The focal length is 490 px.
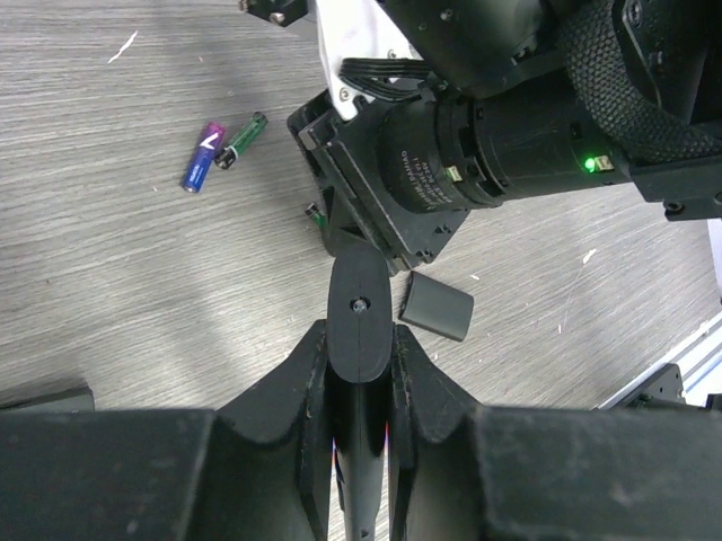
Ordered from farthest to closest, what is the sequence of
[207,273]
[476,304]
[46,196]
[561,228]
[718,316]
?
[718,316] → [561,228] → [476,304] → [207,273] → [46,196]

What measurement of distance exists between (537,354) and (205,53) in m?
0.368

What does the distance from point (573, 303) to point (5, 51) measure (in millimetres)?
481

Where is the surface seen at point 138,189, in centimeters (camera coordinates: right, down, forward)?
(-12.5, -4.5, 27.3)

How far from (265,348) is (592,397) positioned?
1.180 feet

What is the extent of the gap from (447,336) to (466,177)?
0.680 feet

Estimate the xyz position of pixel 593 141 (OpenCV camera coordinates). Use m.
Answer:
(0.075, -0.042, 0.156)

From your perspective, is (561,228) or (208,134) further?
(561,228)

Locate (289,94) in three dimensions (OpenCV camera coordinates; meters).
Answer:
(-0.048, -0.118, 0.325)

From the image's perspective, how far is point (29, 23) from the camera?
24.9 cm

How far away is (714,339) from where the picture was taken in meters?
0.645

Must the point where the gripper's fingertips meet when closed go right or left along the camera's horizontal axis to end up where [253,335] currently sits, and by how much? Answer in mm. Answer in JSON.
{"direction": "left", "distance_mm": 66}

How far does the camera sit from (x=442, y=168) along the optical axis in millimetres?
203

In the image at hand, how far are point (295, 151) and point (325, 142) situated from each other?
11.3cm

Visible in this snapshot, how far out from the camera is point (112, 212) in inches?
10.46

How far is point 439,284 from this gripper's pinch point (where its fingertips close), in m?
0.241

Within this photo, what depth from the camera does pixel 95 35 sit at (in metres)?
0.265

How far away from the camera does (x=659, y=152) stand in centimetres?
13.1

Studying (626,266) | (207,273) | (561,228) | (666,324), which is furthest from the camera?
(666,324)

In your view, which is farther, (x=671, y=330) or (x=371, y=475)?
(x=671, y=330)

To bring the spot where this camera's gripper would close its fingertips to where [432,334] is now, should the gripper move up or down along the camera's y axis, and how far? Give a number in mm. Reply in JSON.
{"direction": "down", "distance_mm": 32}

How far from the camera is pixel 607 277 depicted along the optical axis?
1.700 feet

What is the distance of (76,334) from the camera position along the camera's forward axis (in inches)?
10.01

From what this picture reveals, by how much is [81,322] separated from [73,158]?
8.7 cm

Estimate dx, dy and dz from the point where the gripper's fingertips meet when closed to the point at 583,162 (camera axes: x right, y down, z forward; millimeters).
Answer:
(77, -55, 14)

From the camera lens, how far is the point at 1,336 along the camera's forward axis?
23.7 centimetres

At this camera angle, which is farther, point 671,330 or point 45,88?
point 671,330
